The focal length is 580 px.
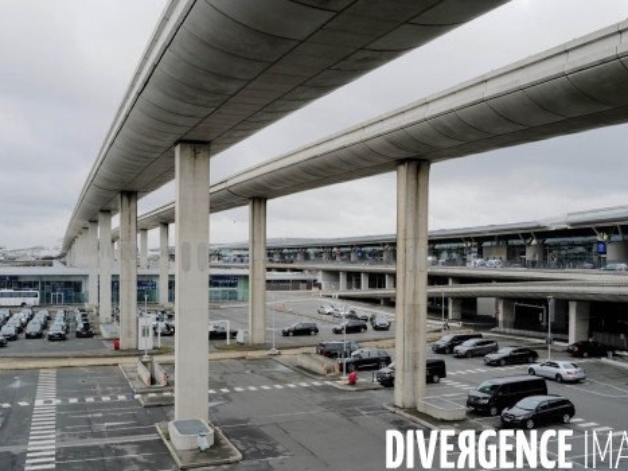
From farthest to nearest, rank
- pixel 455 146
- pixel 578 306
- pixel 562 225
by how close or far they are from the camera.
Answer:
pixel 562 225 > pixel 578 306 > pixel 455 146

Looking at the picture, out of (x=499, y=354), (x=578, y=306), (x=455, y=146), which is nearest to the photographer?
(x=455, y=146)

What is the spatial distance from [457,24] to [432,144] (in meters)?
12.7

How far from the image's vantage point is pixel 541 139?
23.9m

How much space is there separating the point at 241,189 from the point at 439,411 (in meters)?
26.2

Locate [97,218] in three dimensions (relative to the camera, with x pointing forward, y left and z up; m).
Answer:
(75.91, 27.90, 2.18)

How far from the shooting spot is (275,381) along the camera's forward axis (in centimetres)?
3613

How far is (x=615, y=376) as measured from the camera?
38723 mm

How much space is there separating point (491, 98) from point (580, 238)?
178 feet

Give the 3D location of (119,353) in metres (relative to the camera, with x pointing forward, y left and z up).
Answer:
(44.93, 14.89, -8.99)

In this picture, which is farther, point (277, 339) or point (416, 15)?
point (277, 339)

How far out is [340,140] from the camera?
29284mm

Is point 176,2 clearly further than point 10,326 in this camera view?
No

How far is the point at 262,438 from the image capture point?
78.8ft

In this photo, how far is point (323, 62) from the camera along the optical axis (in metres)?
15.7

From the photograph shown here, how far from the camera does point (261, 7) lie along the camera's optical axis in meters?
11.7

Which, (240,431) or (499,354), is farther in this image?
(499,354)

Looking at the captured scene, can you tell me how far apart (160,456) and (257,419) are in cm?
620

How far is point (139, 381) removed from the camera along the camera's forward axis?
35.3 metres

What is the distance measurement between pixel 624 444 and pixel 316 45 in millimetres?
20434

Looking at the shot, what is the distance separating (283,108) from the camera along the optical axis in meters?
20.7

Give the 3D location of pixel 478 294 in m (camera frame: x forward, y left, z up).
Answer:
(63.25, -18.00, -6.41)

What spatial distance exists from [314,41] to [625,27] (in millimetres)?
8643
